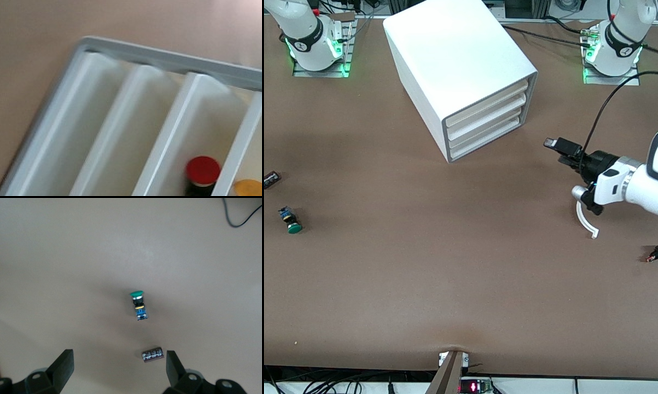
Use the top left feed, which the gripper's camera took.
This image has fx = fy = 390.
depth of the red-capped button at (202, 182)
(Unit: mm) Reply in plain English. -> I'd say 415 mm.
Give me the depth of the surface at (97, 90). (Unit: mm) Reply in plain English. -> I'd estimate 473 mm.
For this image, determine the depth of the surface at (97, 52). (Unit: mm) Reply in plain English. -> It's roughly 452 mm from the lens.
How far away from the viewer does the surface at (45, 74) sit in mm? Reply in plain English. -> Approximately 432 mm.
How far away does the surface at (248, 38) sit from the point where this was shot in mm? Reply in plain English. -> 1077 mm or so.
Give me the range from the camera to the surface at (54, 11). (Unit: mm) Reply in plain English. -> I'd estimate 422 mm.
